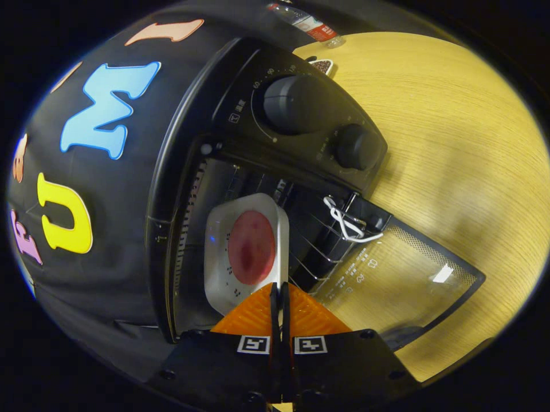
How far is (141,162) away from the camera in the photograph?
0.409 m

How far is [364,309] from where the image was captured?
15.6 cm

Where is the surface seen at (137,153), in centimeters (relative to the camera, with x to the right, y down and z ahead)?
(-39.5, -17.4, 39.2)

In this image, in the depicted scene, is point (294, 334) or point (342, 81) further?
point (342, 81)

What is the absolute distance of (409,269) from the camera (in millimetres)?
135

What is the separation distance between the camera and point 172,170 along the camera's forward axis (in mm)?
79

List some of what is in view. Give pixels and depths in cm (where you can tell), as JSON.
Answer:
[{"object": "white square plate", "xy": [216, 229]}, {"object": "wooden table", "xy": [458, 143]}, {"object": "wire rack", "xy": [314, 240]}, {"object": "black toaster oven", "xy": [234, 86], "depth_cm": 6.9}, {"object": "small dish", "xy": [323, 64]}, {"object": "plastic bottle", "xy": [308, 23]}]

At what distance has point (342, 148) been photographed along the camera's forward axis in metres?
0.112

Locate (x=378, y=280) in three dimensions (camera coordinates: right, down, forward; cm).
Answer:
(10.9, 9.1, 15.7)

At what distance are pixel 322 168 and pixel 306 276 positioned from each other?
0.134 metres

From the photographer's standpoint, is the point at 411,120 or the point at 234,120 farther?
the point at 411,120

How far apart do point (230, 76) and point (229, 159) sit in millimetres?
51

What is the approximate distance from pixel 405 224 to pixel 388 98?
0.659 ft

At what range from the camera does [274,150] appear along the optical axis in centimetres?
9.7

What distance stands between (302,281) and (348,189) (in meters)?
0.125

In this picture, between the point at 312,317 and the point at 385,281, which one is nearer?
the point at 312,317

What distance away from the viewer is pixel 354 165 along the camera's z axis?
0.383ft

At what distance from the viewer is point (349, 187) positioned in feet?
0.482
